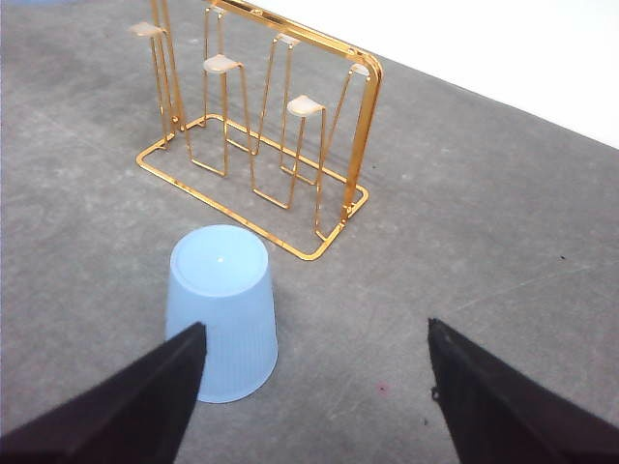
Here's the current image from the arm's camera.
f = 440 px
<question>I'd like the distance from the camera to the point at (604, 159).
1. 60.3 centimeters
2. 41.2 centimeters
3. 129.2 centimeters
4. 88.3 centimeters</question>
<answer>1</answer>
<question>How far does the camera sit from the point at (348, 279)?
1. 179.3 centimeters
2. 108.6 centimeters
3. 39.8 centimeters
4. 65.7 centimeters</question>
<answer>3</answer>
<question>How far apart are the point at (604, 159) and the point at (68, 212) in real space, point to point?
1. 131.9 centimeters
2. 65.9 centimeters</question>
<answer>2</answer>
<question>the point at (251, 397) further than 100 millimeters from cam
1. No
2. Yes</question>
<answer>2</answer>
